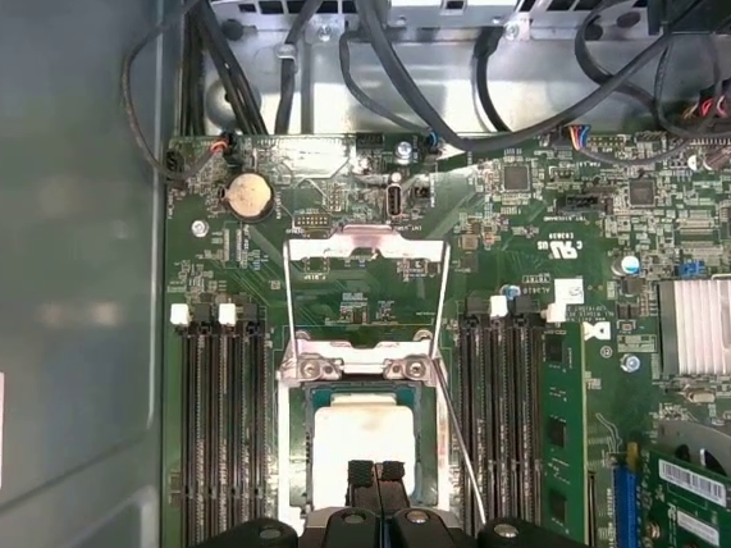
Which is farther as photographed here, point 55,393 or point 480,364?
point 480,364

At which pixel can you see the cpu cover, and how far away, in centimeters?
[364, 245], 22.8 centimeters

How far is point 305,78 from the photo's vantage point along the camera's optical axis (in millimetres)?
256

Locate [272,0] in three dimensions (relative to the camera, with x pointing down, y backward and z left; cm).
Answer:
(-12.8, -23.8, 4.4)

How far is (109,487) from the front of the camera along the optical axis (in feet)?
0.588

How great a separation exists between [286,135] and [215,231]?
2.18 inches

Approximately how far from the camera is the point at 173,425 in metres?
0.223

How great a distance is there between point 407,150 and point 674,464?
167 mm

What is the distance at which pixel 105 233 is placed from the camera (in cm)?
18.1

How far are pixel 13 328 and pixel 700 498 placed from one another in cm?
22.4

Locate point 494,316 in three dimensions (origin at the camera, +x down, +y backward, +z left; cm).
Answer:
(1.8, -21.8, -5.5)

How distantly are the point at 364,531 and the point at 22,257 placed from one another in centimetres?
11.1

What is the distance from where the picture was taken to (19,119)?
12.8cm

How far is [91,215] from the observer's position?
17.0 centimetres

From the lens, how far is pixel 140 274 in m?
0.211

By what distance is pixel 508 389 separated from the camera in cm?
22.6

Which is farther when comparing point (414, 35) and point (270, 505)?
point (414, 35)

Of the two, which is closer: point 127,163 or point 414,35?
point 127,163

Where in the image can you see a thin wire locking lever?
[464, 451]
